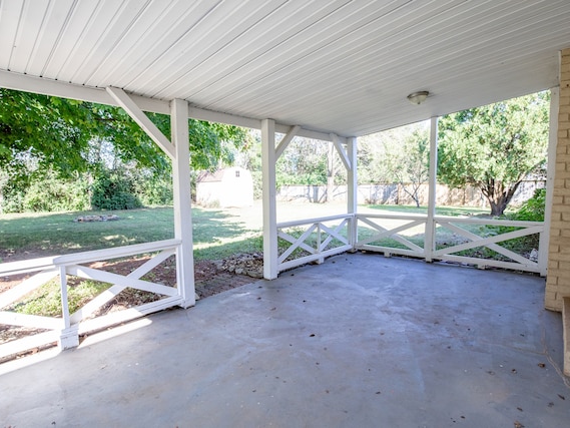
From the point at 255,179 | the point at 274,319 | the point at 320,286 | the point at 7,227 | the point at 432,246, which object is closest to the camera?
the point at 274,319

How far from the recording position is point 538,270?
4.79m

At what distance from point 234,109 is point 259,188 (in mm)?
19831

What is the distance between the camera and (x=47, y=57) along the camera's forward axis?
2.38m

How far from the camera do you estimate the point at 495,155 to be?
357 inches

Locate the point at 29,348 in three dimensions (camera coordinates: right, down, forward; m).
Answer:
(-2.31, 1.21, 2.67)

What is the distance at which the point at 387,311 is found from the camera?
3554mm

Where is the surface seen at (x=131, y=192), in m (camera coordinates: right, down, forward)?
(-9.02, -1.23, 17.49)

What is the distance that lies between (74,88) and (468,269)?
621 centimetres

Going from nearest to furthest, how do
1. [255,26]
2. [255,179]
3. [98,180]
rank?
[255,26] → [98,180] → [255,179]

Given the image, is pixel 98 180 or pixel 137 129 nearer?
pixel 137 129

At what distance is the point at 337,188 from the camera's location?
2034 centimetres

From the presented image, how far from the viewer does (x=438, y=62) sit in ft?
9.76

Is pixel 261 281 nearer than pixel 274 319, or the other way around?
pixel 274 319

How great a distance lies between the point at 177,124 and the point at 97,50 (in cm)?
132

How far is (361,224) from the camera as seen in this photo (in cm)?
1076

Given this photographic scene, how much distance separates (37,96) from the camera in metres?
4.46

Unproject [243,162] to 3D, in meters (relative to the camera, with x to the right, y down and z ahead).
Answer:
(-3.82, -4.73, 27.69)

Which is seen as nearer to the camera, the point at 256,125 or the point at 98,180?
the point at 256,125

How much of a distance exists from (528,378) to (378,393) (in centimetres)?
118

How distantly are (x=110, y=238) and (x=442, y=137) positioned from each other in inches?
409

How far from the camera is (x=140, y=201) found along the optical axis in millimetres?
17725

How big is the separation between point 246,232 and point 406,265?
17.6 feet
